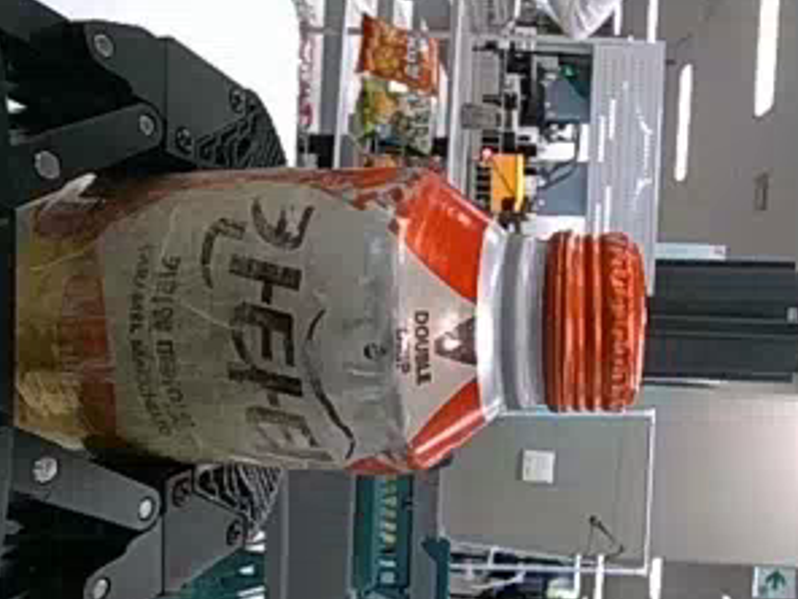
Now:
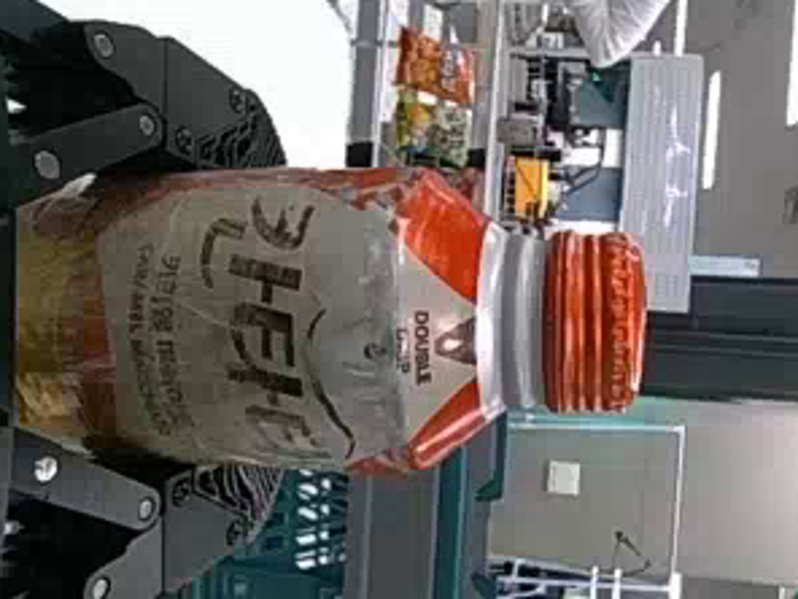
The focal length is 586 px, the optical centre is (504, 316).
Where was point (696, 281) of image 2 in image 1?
[661, 265]
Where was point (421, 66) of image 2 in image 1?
[384, 53]
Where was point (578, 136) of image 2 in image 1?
[553, 131]
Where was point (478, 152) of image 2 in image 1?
[443, 139]
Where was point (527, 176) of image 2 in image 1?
[502, 171]
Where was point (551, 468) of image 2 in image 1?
[525, 457]
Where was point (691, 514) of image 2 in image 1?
[664, 497]
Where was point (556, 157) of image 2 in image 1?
[531, 152]
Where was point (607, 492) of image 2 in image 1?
[582, 479]
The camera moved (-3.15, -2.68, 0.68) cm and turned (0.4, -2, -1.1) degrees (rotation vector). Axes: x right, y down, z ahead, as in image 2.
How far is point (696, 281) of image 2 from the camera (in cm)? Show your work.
Same point in image 1: (661, 265)
Lens distortion: small
With the camera's turn undone = (661, 265) rotated by (-0.4, 2, 1.1) degrees = (684, 272)
Shift in x = 684 - 696 = -12 px
Pixels from centre = 684 - 504 = 180 px
Depth = (focal length · move right - pixels from centre · move ahead) / shift = (586 · (-3.15) - 180 · 0.68) / (-12) = (-1845.9 - 122.4) / (-12) = -1968.3 / (-12) = 164.0 cm
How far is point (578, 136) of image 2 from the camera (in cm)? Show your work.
Same point in image 1: (553, 131)
Lens distortion: small
With the camera's turn undone = (553, 131) rotated by (-0.4, 2, 1.1) degrees = (577, 136)
Shift in x = 577 - 578 = -1 px, too small to triangulate
Estimated depth ≈ 869.3 cm
